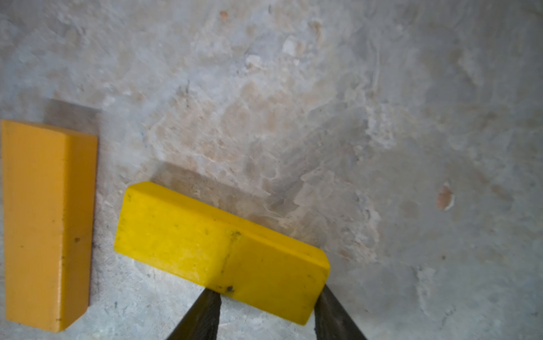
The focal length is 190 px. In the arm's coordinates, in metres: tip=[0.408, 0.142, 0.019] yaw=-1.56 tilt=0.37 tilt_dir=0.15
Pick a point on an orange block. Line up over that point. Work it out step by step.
Orange block: pixel (47, 224)
Going straight down, the gripper lands at: (264, 283)
Offset right in the picture ≈ -0.098 m
Offset up in the picture ≈ 0.033 m
Picture right, in the arm's axes = (cos(yaw), sin(yaw)) = (cos(-1.56), sin(-1.56)) = (0.011, -1.000)
Picture up, in the arm's axes = (-sin(yaw), cos(yaw)) = (1.000, 0.011)
Move = offset right · picture right + offset up · picture up = -0.098 · (0.011, -1.000) + 0.033 · (1.000, 0.011) = (0.032, 0.098) m
Goal = tip + move = (0.408, 0.142) + (0.032, 0.098) = (0.440, 0.240) m
Distance to move = √(0.032² + 0.098²) = 0.103 m
Lined up before the move (within 0.02 m)? 0.103 ≥ 0.02, so no
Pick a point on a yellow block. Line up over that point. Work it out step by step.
Yellow block: pixel (217, 244)
Going straight down, the gripper lands at: (264, 283)
Offset right in the picture ≈ -0.020 m
Offset up in the picture ≈ 0.027 m
Picture right, in the arm's axes = (cos(yaw), sin(yaw)) = (cos(-1.56), sin(-1.56)) = (0.011, -1.000)
Picture up, in the arm's axes = (-sin(yaw), cos(yaw)) = (1.000, 0.011)
Move = offset right · picture right + offset up · picture up = -0.020 · (0.011, -1.000) + 0.027 · (1.000, 0.011) = (0.027, 0.020) m
Goal = tip + move = (0.408, 0.142) + (0.027, 0.020) = (0.435, 0.162) m
Distance to move = √(0.027² + 0.020²) = 0.034 m
Lined up before the move (within 0.02 m)? 0.034 ≥ 0.02, so no
